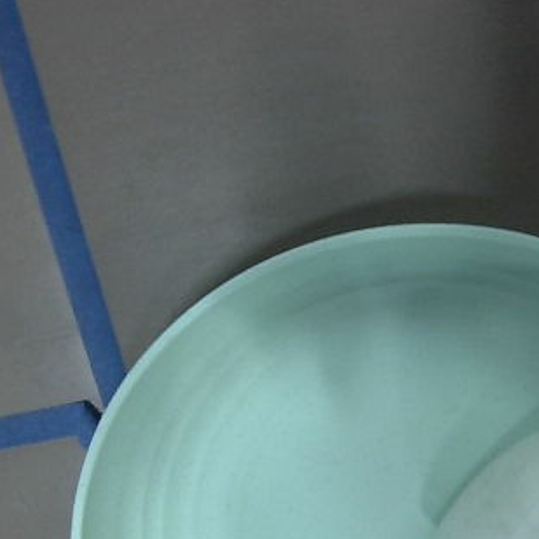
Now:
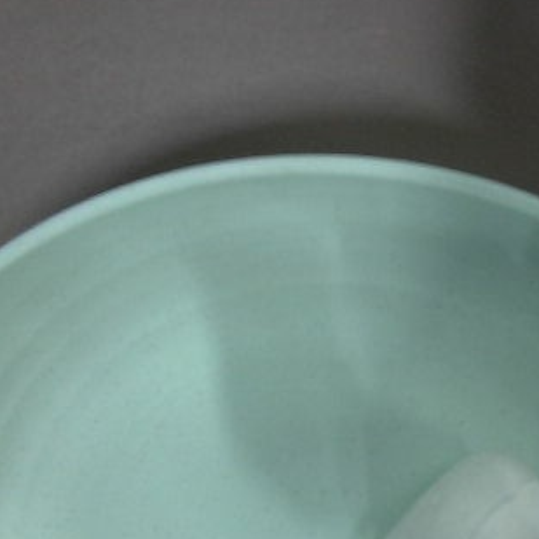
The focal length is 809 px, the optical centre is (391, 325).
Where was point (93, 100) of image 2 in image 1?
[197, 201]
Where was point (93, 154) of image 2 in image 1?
[199, 238]
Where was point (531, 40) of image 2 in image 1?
[490, 134]
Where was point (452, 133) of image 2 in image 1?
[443, 201]
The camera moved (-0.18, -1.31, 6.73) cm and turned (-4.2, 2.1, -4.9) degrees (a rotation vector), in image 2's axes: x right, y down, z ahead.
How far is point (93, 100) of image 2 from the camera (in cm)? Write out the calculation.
In image 1: (197, 201)
Lens distortion: small
With the camera's turn undone = (197, 201) rotated by (4.2, -2.1, 4.9) degrees = (176, 120)
Shift in x = 176 - 93 = 83 px
Pixels from centre = 176 - 391 = -215 px
Depth = (focal length * move right - pixels from centre * move ahead) / shift = (809 * (-0.18) - (-215) * 6.73) / 83 = (-145.62 - (-1446.95)) / 83 = 1301.33 / 83 = 15.7 cm
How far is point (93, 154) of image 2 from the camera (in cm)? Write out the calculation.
In image 1: (199, 238)
Lens distortion: small
With the camera's turn undone = (199, 238) rotated by (4.2, -2.1, 4.9) degrees = (176, 159)
Shift in x = 176 - 93 = 83 px
Pixels from centre = 176 - 391 = -215 px
Depth = (focal length * move right - pixels from centre * move ahead) / shift = (809 * (-0.18) - (-215) * 6.73) / 83 = (-145.62 - (-1446.95)) / 83 = 1301.33 / 83 = 15.7 cm
